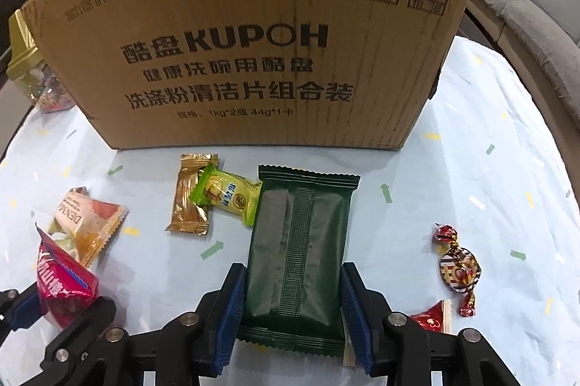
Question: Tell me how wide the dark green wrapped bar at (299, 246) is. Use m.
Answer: In reality, the dark green wrapped bar at (299, 246) is 0.043 metres wide.

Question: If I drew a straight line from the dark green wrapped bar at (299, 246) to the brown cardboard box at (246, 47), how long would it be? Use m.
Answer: The straight-line distance between the dark green wrapped bar at (299, 246) and the brown cardboard box at (246, 47) is 0.095 metres.

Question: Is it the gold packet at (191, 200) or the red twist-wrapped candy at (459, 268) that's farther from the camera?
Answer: As for the gold packet at (191, 200) and the red twist-wrapped candy at (459, 268), the farther away is the gold packet.

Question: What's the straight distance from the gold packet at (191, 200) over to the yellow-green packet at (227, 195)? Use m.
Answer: Going straight from the gold packet at (191, 200) to the yellow-green packet at (227, 195) covers 0.024 metres.

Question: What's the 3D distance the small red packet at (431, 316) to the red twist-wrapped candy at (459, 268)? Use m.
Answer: Measured in 3D, the distance from the small red packet at (431, 316) to the red twist-wrapped candy at (459, 268) is 0.032 metres.

